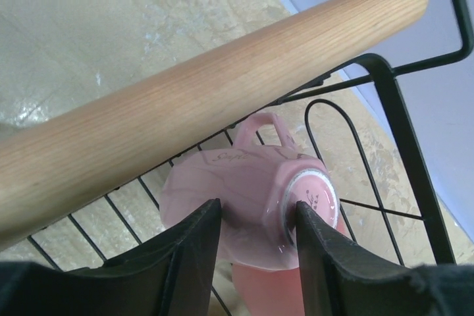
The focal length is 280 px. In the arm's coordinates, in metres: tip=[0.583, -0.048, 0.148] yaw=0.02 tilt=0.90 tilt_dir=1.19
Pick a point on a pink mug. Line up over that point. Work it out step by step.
Pink mug: at (259, 177)
Spot straight below the gripper: (257, 206)
Error right in the image ~ -0.001 m
Error up in the image ~ 0.015 m
Image right, in the arm's axes = (cos(yaw), sin(yaw)) = (cos(0.02), sin(0.02)) = (1.000, 0.020)
Image up, in the arm's axes = (-sin(yaw), cos(yaw)) = (-0.020, 1.000)
Move = error right * image right + error up * image up = -0.001 * (1.000, 0.020) + 0.015 * (-0.020, 1.000) = (-0.001, 0.015) m
New position = tip + move = (0.583, -0.048) + (-0.001, 0.015) = (0.582, -0.033) m
Length of the move = sqrt((-0.001)**2 + 0.015**2) = 0.015 m
Already lined up (within 0.02 m)? 0.015 < 0.02, so yes
